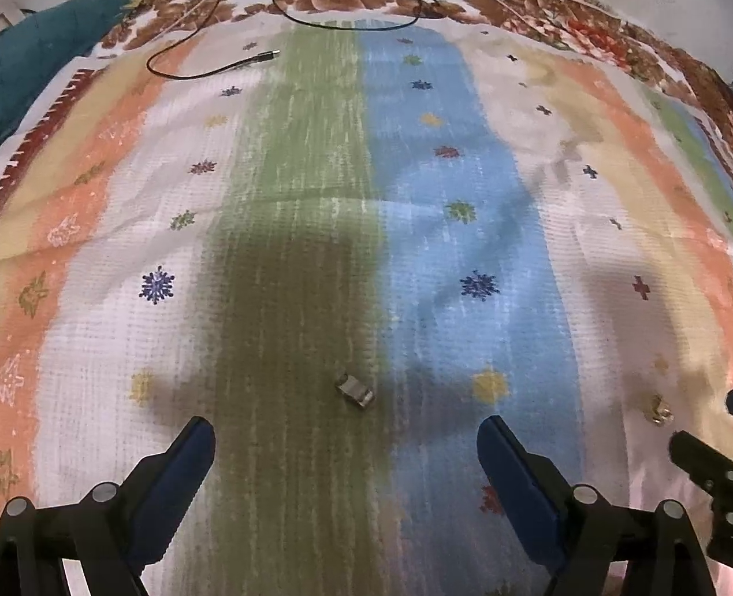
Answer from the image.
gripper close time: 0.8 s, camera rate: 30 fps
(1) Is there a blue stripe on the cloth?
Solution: Yes, the cloth has a blue stripe.
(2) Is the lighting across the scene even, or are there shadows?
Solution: Uneven, with soft shadows
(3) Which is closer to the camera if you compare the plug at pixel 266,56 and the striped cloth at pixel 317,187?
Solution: The striped cloth
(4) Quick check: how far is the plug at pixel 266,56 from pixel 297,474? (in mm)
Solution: 401 mm
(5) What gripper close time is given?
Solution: 0.8 s
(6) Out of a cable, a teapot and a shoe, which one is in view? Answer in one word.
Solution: Cable
